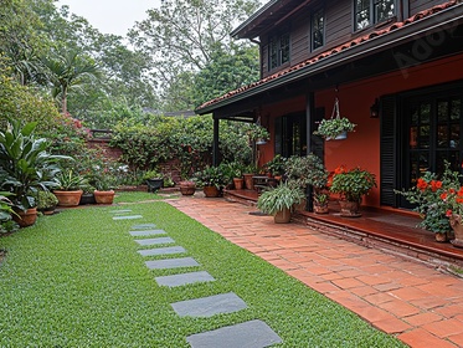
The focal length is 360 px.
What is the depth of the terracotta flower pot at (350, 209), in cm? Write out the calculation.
Edges: (340, 209), (360, 209)
Real size ~ 29.2 cm
Size in the image = 360 - 340 = 20 px
Distance from the camera = focal length * real size / size in the image = 360 * 29.2 / 20 = 525.6 cm
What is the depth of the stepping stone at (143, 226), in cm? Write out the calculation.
Edges: (131, 227), (156, 226)
Real size ~ 37.3 cm
Size in the image = sqrt((156 - 131)**2 + (227 - 226)**2) = 25 px
Distance from the camera = focal length * real size / size in the image = 360 * 37.3 / 25 = 537.1 cm
